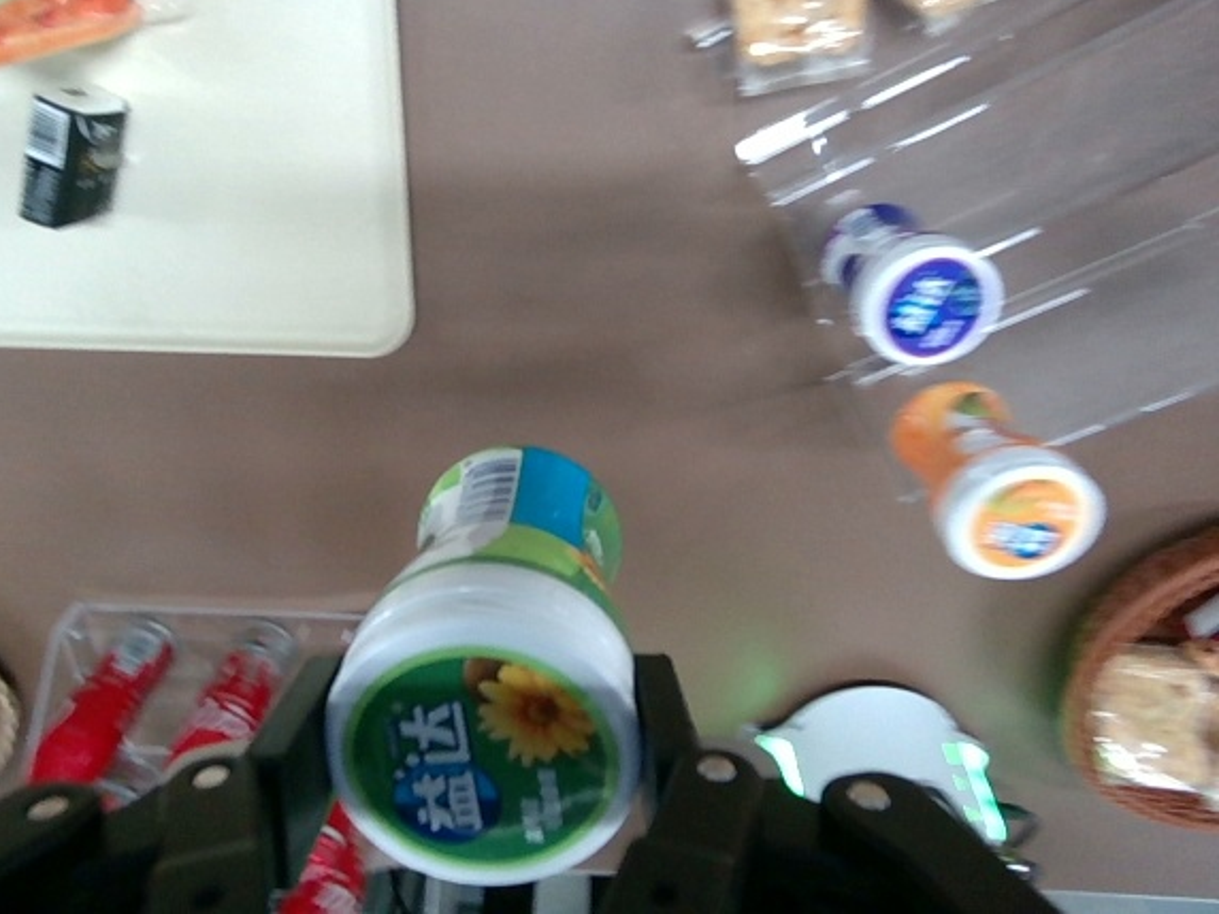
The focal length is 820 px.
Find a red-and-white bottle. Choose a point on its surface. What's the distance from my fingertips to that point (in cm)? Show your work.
Where the fingertips would meet: at (494, 686), depth ≈ 15.5 cm
Red-and-white bottle: at (79, 744), depth ≈ 57.9 cm
Forward = object depth − fingertip depth = 57.9 − 15.5 = 42.4 cm
Right of the fingertips ≈ -32.2 cm
Down from the fingertips ≈ 18.9 cm
Distance = √(forward² + right² + down²) = √(42.4² + (-32.2)² + 18.9²) = 56.5 cm
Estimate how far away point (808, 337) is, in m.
0.537
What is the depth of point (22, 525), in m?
0.638
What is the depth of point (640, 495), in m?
0.598
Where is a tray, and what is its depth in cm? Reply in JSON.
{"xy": [254, 233], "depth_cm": 52.3}
